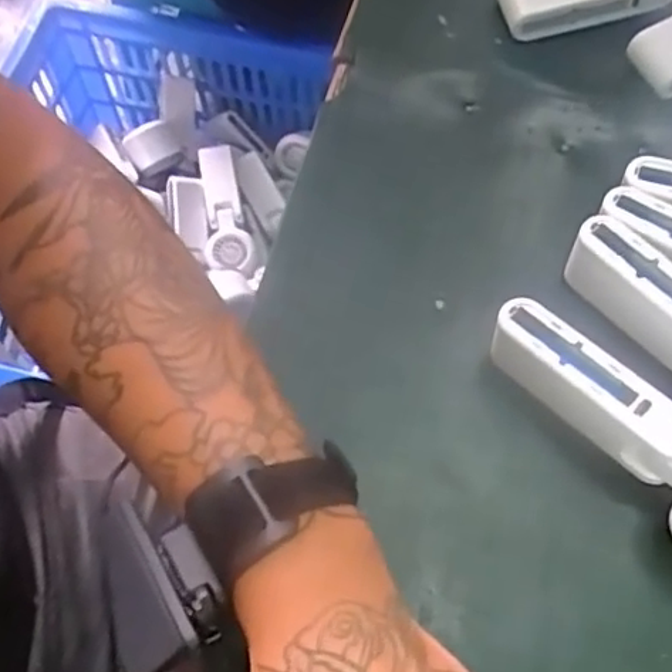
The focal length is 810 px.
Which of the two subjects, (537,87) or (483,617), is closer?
(483,617)

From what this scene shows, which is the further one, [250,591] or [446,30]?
[446,30]

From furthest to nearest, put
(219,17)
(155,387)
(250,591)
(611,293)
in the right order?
(219,17)
(611,293)
(155,387)
(250,591)

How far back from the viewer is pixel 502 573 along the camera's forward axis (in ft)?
1.151

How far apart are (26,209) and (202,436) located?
4.83 inches

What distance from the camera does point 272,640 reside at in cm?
27.2

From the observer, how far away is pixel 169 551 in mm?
305

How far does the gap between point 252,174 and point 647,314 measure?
0.626 m

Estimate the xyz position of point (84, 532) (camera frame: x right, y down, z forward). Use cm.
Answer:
(-15.5, 12.1, 50.6)

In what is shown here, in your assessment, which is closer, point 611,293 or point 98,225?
point 98,225

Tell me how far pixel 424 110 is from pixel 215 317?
197mm

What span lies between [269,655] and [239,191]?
70.2 centimetres

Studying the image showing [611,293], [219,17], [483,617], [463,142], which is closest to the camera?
[483,617]

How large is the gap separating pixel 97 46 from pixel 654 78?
67.8cm

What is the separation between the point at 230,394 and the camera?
31.4 cm

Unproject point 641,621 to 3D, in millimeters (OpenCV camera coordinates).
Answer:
(132, 123, 343)

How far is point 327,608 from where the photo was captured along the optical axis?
274mm

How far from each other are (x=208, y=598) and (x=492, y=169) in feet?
0.889

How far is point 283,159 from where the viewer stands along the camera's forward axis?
3.156ft

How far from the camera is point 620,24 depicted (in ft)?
1.530

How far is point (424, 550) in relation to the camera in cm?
35.6

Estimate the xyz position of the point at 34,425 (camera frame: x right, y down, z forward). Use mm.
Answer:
(-198, 59, 541)

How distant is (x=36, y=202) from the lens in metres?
0.338
